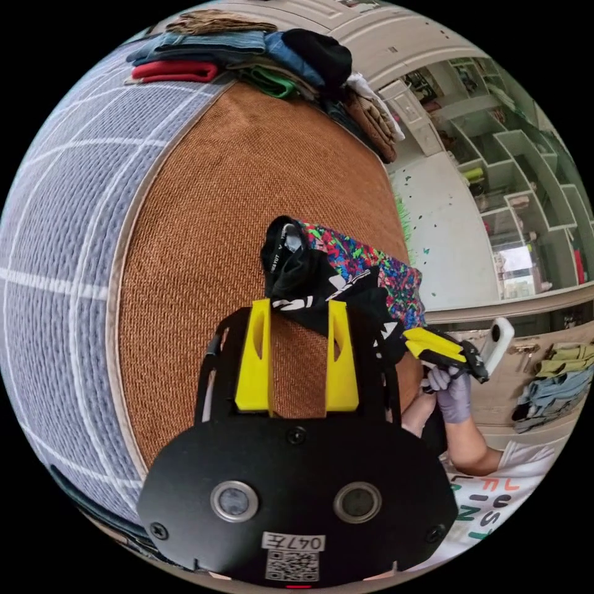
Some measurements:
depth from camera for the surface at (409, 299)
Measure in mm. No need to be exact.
607 millimetres
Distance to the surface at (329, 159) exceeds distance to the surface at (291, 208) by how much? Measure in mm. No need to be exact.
138 millimetres
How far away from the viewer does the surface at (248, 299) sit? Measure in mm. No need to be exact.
285 millimetres
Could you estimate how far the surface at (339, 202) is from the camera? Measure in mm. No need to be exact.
484 millimetres
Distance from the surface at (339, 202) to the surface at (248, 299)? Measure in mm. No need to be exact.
421 millimetres
